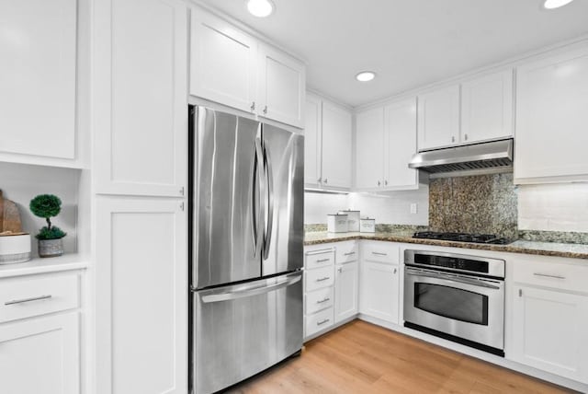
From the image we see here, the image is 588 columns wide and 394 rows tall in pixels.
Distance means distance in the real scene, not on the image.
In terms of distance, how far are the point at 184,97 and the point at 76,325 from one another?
133 centimetres

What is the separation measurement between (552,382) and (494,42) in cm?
253

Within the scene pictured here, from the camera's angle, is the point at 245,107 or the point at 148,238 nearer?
the point at 148,238

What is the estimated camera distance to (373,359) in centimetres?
232

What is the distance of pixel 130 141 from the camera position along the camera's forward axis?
1.51 meters

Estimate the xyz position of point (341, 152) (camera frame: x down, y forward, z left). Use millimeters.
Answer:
(-533, 3412, -566)

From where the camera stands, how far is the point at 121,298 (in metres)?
1.47

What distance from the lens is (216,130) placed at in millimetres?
1767

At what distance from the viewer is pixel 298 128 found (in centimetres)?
241

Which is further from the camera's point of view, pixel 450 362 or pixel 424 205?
pixel 424 205

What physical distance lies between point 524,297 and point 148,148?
2.76m

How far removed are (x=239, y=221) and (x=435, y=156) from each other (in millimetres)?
2065

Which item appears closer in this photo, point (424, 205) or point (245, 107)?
point (245, 107)

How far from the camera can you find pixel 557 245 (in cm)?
229

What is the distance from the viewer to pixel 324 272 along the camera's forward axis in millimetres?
2660

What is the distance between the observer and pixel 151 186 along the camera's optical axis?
61.9 inches

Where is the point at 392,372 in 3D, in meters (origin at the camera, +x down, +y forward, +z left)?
(1.31, 2.14, -0.74)

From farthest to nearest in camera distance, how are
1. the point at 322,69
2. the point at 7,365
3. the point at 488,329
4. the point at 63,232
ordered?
the point at 322,69, the point at 488,329, the point at 63,232, the point at 7,365

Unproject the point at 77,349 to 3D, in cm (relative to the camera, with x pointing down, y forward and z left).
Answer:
(75, 141, 107)

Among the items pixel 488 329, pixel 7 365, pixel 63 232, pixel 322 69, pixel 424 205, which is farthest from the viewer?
pixel 424 205

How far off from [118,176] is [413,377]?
2355mm

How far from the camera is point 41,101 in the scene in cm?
143

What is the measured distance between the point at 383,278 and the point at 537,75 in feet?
7.16
